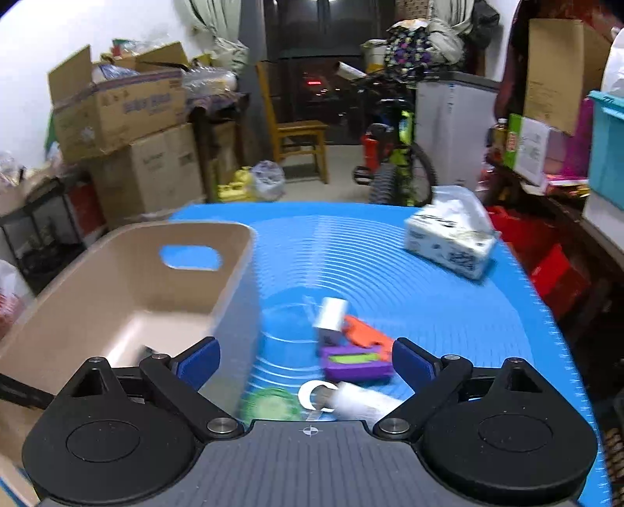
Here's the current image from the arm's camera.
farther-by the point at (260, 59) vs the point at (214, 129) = 491 millimetres
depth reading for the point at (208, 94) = 1078 millimetres
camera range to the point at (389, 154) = 941 millimetres
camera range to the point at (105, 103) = 576 millimetres
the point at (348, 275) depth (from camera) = 398 millimetres
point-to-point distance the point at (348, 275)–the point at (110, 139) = 795 millimetres
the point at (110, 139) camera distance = 642 millimetres
